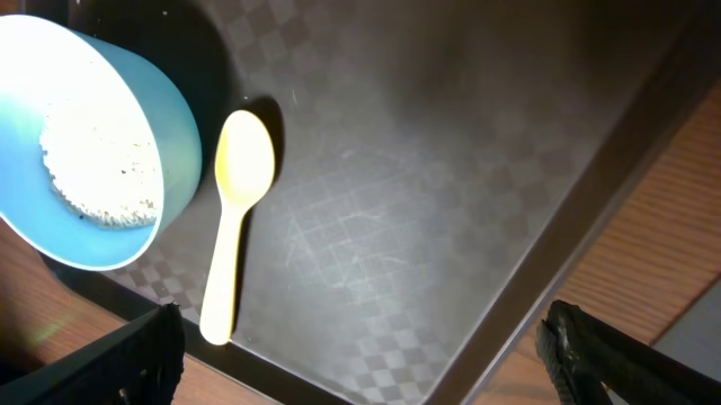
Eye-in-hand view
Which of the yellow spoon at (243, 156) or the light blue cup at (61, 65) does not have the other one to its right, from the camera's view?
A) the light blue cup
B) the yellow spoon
B) the yellow spoon
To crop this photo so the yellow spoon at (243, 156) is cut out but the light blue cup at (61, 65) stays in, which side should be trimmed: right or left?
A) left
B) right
B) right
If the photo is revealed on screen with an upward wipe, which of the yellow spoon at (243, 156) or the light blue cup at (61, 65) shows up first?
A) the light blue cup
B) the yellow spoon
B) the yellow spoon
